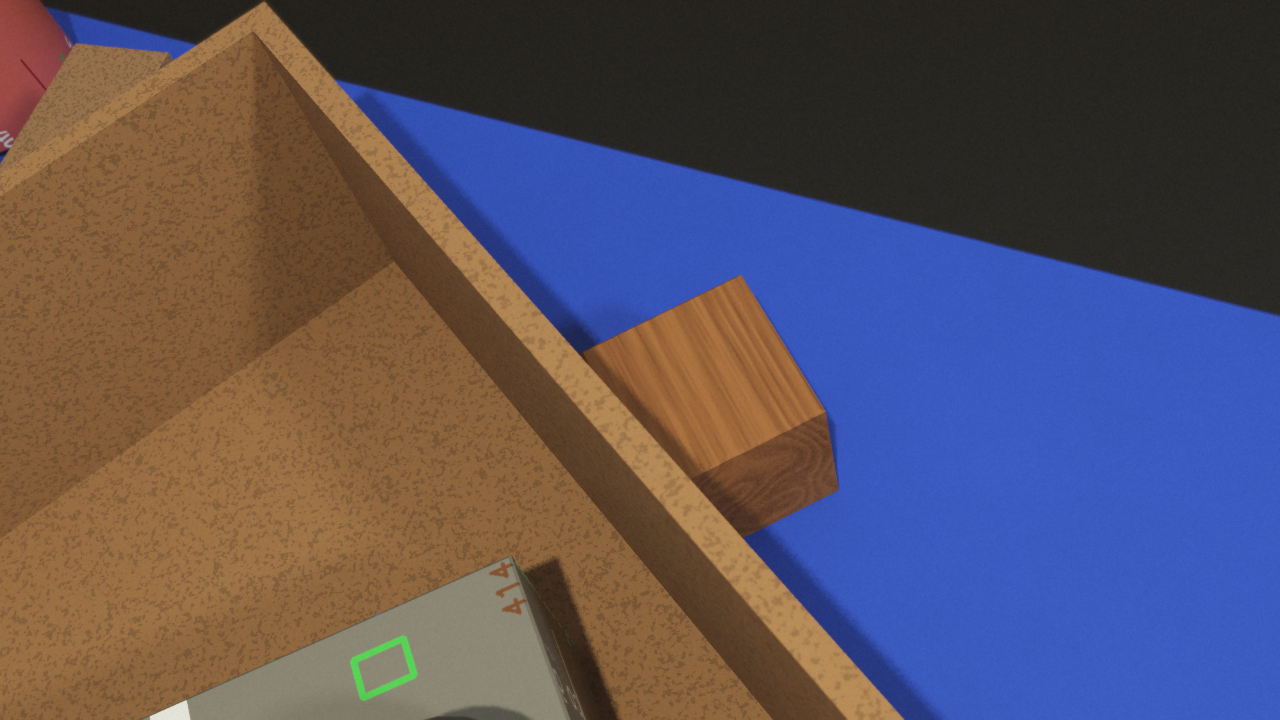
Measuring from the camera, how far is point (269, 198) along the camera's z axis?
43.3cm

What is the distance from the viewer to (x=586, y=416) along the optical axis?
0.30 meters

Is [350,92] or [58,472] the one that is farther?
[350,92]

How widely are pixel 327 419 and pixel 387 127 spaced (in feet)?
0.42

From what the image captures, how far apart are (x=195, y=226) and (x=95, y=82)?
7.7 cm

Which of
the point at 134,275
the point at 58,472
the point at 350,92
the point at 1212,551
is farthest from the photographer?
the point at 350,92

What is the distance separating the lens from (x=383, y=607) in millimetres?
418

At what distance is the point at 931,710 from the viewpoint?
0.37 m

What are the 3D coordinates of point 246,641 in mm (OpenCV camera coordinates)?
(-122, 87, 421)

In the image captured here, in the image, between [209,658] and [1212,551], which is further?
[209,658]

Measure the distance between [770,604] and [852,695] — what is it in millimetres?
24

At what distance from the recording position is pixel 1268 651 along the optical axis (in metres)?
0.36

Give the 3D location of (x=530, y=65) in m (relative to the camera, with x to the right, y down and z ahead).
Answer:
(-0.116, -0.311, 1.434)

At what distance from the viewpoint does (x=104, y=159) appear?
1.268ft

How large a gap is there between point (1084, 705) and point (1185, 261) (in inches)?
35.00

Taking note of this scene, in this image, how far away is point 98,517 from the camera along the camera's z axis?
45.6 cm

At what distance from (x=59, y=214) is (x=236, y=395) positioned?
0.331 ft

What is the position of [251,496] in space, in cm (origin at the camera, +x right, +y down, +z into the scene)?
(-12.8, 4.5, 44.8)

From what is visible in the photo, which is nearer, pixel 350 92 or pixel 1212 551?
pixel 1212 551

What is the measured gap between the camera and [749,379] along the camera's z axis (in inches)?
14.83

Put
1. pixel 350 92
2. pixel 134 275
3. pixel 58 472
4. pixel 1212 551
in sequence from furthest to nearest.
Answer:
pixel 350 92, pixel 58 472, pixel 134 275, pixel 1212 551

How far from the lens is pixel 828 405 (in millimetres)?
427

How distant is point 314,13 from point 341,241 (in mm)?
1164
